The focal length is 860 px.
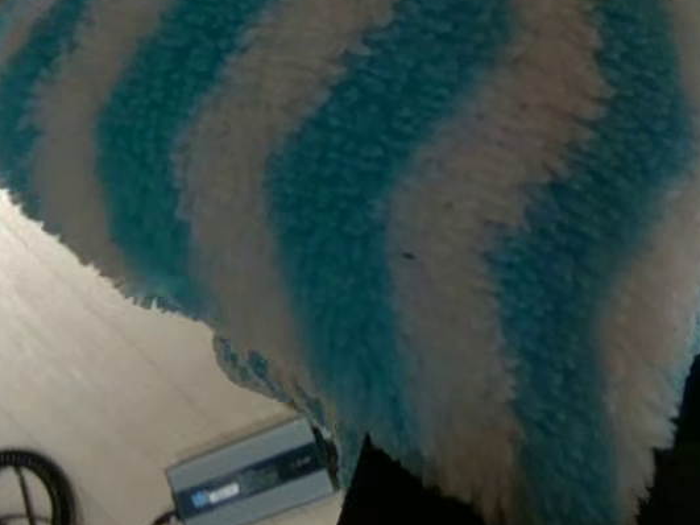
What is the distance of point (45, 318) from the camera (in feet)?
3.639

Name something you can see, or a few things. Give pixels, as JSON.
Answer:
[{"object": "cloth", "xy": [437, 161]}]

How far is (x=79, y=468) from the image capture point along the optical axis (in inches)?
43.61

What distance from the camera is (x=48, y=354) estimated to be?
111.1 cm

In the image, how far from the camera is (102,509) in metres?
1.100
